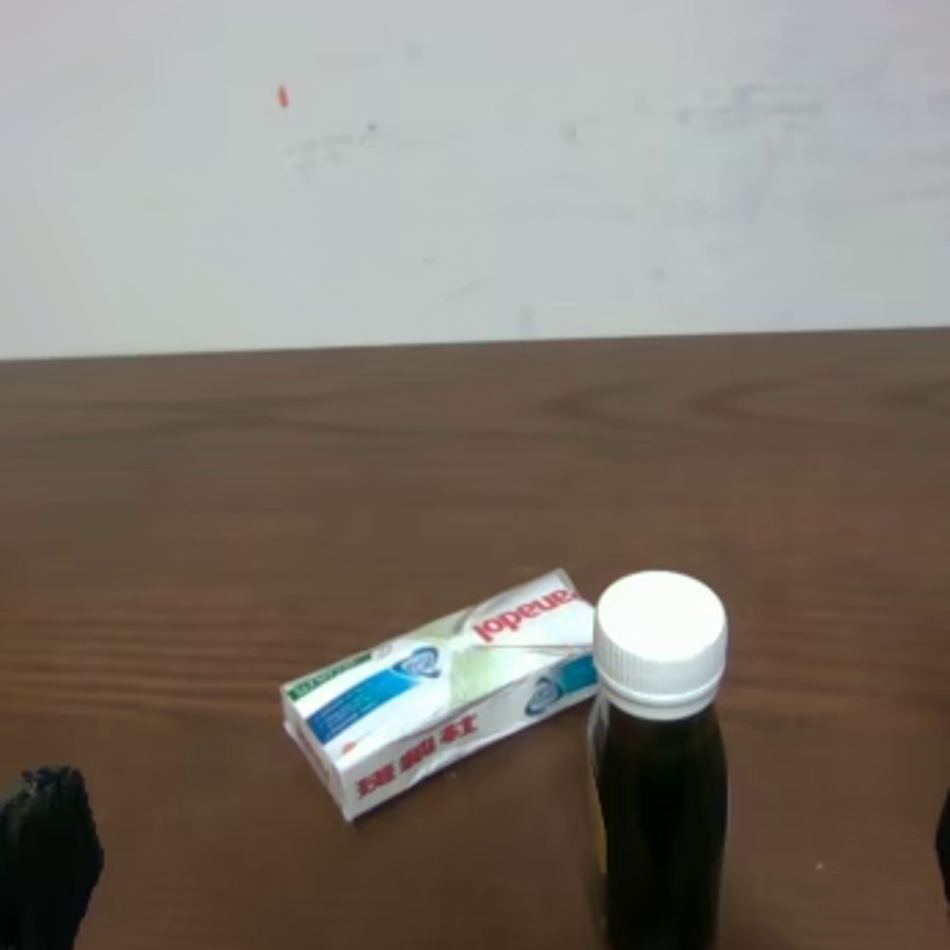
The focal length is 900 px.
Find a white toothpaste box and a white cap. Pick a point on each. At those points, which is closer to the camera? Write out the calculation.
White toothpaste box: pixel (413, 704), depth ≈ 28.9 cm
White cap: pixel (663, 616), depth ≈ 19.7 cm
Compare the depths: 19.7 < 28.9
Answer: white cap
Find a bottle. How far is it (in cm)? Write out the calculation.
Position in the image: (657, 753)
Edge pixels: (591, 772), (726, 772)
Size in pixels = 726 − 591 = 135 px
Real size ≈ 3.1 cm
Distance from the camera = focal length × real size ÷ size in pixels = 900 × 3.1 ÷ 135 = 20.7 cm
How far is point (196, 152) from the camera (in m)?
0.58
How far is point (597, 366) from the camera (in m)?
0.58
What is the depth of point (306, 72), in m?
0.55
